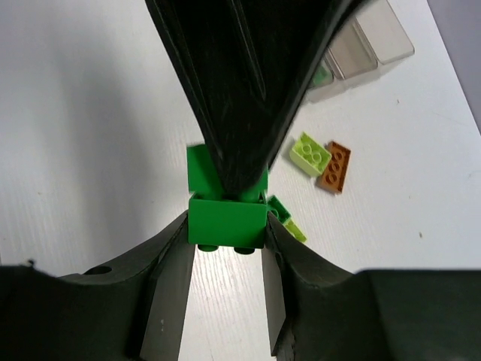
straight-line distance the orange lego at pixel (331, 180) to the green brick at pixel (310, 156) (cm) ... 4.3
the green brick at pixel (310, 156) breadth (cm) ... 4.7
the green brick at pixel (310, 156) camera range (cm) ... 36.1
